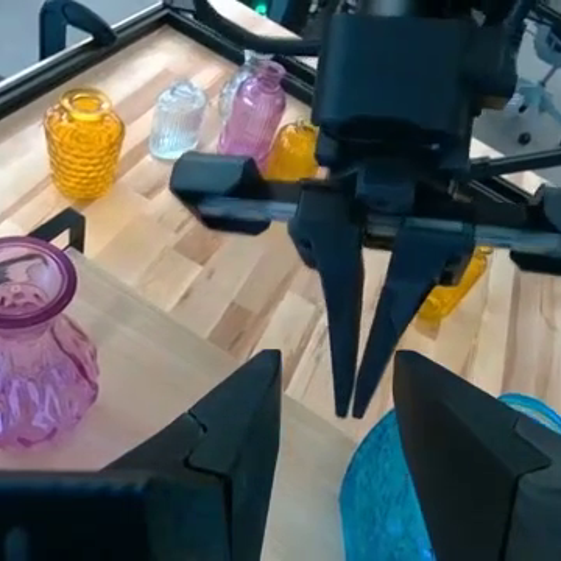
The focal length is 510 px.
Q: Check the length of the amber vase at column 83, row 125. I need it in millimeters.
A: 106 mm
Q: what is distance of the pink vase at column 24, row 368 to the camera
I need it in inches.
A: 7.4 in
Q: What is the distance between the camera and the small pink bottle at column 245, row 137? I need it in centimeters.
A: 60.5 cm
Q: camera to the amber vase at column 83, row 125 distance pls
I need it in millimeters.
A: 460 mm
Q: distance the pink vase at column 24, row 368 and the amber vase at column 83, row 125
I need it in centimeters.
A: 34.0 cm
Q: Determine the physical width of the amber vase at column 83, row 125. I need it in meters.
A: 0.066 m
